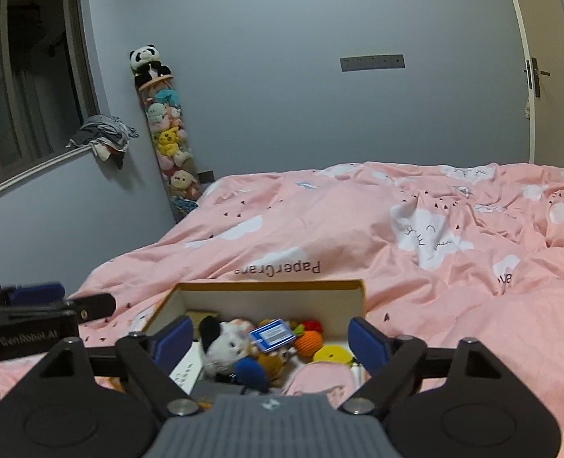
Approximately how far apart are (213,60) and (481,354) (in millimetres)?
2199

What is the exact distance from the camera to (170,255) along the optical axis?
2.236ft

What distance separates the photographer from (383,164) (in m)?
1.047

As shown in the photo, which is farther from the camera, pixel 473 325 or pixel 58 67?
pixel 58 67

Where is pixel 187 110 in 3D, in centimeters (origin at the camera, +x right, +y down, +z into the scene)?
(-67.7, -87.8, 200.1)

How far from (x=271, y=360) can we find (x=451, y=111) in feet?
6.315

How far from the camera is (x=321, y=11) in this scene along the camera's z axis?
1.572 meters

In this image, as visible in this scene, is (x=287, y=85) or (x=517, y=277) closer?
(x=517, y=277)

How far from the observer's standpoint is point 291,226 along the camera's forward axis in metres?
0.650

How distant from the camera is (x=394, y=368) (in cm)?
7.1

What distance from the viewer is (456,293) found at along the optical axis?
43.3 centimetres

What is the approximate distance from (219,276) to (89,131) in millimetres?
1506

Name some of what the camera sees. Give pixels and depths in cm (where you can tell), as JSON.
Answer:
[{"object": "pink cloud-print duvet", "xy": [357, 228], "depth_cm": 57.2}, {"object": "blue-and-white barcode card", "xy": [271, 334], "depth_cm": 38.8}, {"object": "shallow cardboard box", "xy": [357, 300]}, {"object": "black-and-white plush toy", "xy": [223, 344], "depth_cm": 38.3}, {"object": "orange crocheted ball", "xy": [309, 342], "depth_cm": 40.7}]

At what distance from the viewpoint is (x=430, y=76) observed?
5.167 ft

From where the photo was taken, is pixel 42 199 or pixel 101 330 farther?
pixel 42 199

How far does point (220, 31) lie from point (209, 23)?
0.378ft

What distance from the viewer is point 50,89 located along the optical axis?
6.225 feet

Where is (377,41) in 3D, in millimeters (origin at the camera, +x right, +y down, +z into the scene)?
(620, -1218, 1588)
